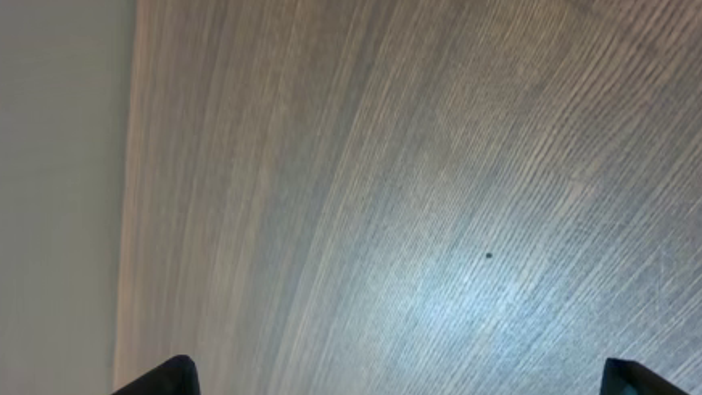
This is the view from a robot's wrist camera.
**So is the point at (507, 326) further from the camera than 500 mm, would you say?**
No

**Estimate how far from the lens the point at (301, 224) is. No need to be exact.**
402 mm

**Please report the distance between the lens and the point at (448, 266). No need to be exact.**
329 mm

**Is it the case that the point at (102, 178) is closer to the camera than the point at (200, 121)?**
No

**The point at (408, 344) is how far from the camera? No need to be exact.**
371 mm

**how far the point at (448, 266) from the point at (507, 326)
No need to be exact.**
52 mm

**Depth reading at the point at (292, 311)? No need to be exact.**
441 mm

